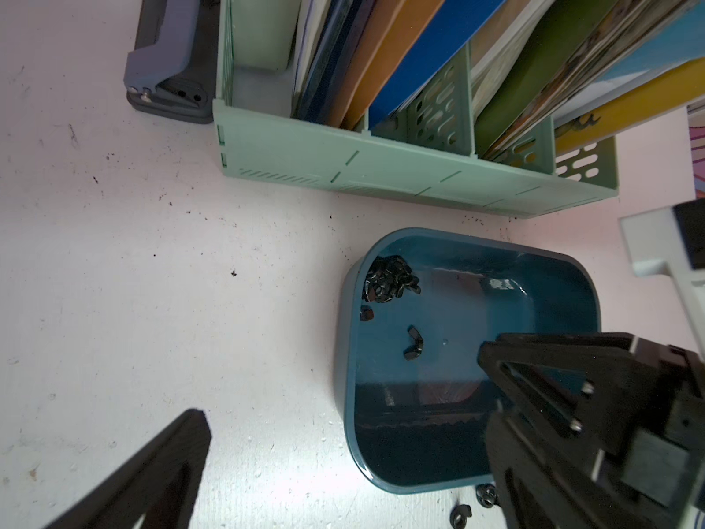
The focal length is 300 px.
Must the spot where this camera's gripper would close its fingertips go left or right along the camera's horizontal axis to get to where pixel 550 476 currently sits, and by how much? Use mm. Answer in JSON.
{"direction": "right", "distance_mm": 47}

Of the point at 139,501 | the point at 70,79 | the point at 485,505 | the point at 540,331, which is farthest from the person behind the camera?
the point at 540,331

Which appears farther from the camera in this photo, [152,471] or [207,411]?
[207,411]

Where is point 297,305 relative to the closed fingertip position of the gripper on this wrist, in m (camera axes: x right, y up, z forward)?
(-0.043, 0.018, 0.143)

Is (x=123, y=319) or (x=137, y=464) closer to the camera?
(x=137, y=464)

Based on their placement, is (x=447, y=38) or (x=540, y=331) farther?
(x=540, y=331)

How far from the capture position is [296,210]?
0.244m

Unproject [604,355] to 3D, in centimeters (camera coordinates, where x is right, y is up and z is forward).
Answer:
(14.3, -4.8, 17.1)

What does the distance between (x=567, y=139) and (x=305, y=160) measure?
0.793ft

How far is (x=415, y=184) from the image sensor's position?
0.781 feet

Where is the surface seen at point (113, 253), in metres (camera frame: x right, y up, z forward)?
(-0.162, 0.007, 0.197)

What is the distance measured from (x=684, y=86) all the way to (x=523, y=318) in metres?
0.212

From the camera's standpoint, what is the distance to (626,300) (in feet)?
1.302

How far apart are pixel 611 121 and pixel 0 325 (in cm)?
44.9

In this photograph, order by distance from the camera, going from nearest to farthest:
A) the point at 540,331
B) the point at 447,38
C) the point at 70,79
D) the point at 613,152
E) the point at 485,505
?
the point at 447,38, the point at 70,79, the point at 613,152, the point at 485,505, the point at 540,331

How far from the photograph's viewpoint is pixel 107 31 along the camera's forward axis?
0.204m

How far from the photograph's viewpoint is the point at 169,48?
6.78 inches

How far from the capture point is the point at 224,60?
15.6 centimetres

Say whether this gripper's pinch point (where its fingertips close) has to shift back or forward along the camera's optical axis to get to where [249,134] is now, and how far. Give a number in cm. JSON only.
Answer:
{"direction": "forward", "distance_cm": 6.8}

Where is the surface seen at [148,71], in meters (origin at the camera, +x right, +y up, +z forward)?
(-0.126, 0.111, 0.177)

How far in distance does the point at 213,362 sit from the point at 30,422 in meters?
0.104

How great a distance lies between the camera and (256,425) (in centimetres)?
22.2

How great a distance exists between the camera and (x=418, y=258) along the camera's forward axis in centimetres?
27.2

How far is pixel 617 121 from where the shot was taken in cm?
23.7

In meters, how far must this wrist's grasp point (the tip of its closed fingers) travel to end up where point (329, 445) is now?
0.171

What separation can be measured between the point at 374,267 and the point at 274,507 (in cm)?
18.8

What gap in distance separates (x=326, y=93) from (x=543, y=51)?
0.461 ft
